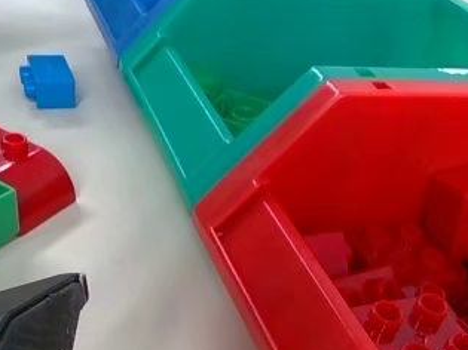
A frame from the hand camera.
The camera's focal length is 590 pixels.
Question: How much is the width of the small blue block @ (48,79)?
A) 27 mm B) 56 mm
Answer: A

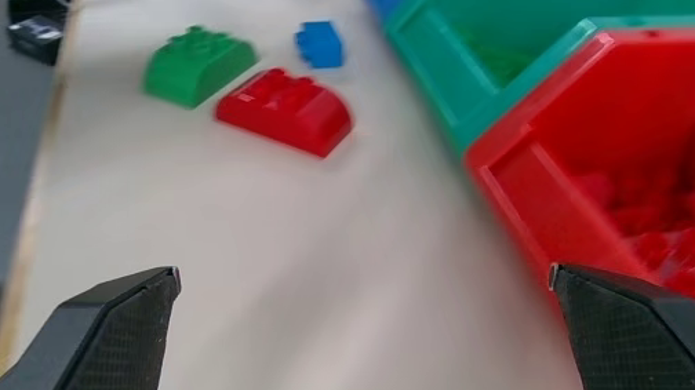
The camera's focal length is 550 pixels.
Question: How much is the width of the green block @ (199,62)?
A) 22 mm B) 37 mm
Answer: B

